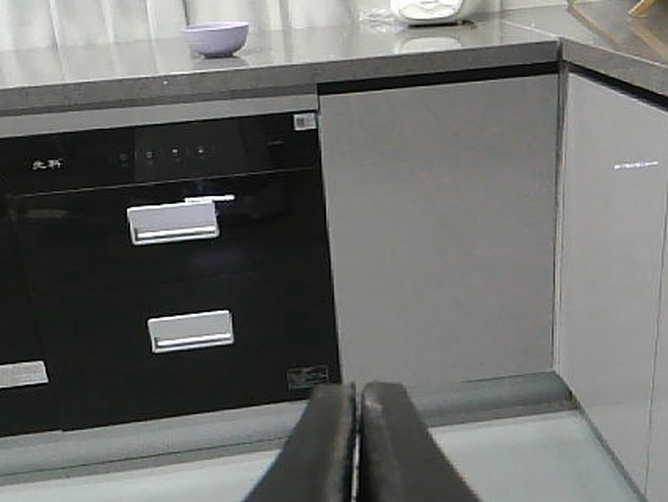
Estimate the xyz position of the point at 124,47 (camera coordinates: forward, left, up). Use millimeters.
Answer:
(1812, 480, 467)

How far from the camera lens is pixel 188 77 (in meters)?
1.38

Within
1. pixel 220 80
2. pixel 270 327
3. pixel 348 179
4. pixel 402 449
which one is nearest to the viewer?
pixel 402 449

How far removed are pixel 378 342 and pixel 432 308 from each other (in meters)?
0.13

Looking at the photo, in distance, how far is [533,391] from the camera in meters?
1.70

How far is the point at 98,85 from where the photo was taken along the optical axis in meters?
1.38

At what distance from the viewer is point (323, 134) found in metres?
1.45

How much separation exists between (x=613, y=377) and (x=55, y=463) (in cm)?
114.3

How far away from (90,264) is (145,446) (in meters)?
0.41

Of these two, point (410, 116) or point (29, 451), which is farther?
point (29, 451)

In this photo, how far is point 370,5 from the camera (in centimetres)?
199.5

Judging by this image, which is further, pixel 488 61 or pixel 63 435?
pixel 63 435

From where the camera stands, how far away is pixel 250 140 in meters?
1.45

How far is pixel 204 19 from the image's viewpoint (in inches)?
77.74

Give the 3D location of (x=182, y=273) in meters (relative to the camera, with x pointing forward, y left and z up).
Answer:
(1.540, 0.296, -0.045)

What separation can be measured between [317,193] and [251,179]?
128mm

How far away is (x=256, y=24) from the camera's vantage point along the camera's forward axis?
1970 mm

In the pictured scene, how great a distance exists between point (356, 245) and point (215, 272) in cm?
28.3

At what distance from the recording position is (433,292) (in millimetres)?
1595

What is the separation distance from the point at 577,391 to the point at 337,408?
1.55m

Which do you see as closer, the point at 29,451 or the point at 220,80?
the point at 220,80

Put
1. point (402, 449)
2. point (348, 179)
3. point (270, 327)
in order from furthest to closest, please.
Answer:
1. point (270, 327)
2. point (348, 179)
3. point (402, 449)

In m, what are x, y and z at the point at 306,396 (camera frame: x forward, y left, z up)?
(1.624, 0.057, -0.302)
